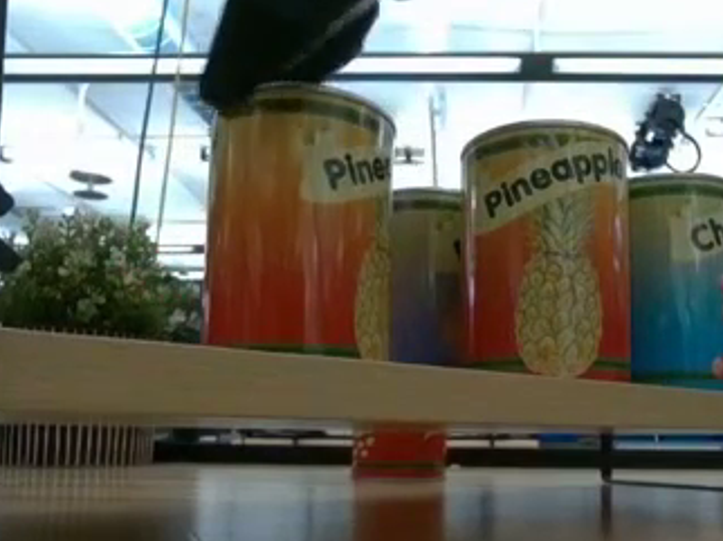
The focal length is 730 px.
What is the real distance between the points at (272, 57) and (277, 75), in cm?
0.5
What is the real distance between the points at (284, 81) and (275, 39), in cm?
9.2
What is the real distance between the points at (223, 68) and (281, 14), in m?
0.023
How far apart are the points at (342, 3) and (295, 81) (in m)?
0.098
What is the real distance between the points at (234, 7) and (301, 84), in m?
0.096
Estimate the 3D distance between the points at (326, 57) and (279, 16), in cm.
10.0
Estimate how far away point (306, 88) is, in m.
0.309
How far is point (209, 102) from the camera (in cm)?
22.1
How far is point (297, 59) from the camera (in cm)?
22.0
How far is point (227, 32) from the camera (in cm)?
21.5
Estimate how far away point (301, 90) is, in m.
0.308
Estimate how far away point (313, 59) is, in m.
0.309
